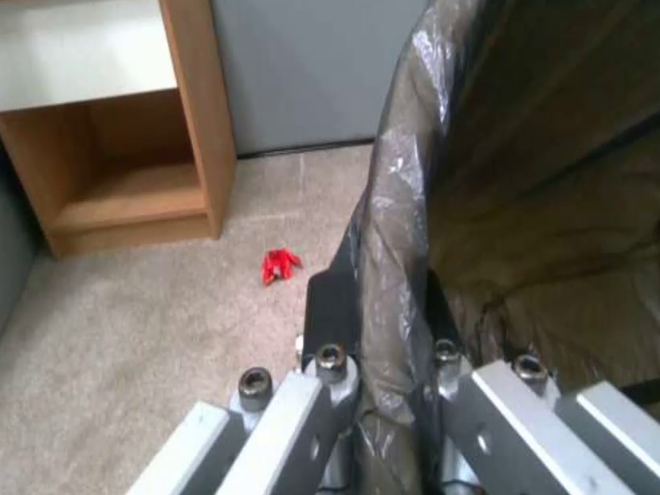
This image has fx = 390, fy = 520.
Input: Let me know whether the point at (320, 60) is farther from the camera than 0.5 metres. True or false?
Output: True
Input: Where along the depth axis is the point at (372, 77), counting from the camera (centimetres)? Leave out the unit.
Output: 113.6
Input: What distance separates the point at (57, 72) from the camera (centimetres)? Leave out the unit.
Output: 75.9
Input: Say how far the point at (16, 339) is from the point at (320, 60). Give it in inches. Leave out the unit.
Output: 34.0
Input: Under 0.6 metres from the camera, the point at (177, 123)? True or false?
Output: False
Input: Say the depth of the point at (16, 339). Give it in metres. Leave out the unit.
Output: 0.783
